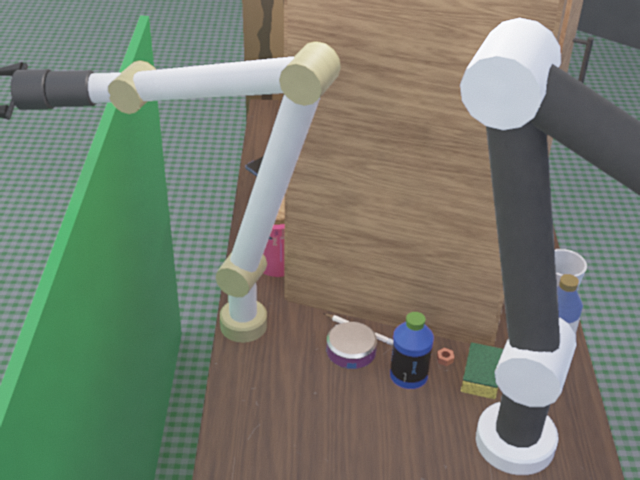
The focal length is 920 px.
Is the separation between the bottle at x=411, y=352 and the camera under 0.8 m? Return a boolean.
False
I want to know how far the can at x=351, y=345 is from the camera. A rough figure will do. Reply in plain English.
The can at x=351, y=345 lies at roughly 1.5 m from the camera.
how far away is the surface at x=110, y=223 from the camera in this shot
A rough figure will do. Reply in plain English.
The distance between the lens and the surface at x=110, y=223 is 1.8 m.
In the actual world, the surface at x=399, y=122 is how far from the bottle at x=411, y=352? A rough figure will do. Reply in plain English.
The Euclidean distance from the surface at x=399, y=122 to the bottle at x=411, y=352 measures 0.4 m.
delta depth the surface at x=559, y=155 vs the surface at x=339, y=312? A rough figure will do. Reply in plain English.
The front-to-back separation from the surface at x=339, y=312 back to the surface at x=559, y=155 is 1.9 m.
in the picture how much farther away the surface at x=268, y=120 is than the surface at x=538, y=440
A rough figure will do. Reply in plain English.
The distance from the camera to the surface at x=268, y=120 minus the distance to the surface at x=538, y=440 comes out to 0.7 m.
